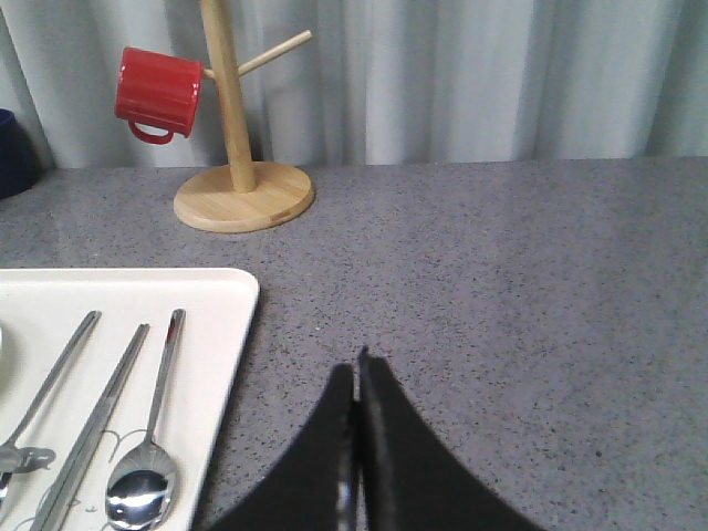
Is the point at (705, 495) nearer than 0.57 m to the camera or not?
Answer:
Yes
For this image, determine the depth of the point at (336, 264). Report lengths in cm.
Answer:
48.5
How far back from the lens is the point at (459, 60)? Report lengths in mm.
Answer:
601
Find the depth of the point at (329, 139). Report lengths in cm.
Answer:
65.7
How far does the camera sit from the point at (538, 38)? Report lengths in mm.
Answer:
578
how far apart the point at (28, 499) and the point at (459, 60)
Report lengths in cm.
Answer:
54.6
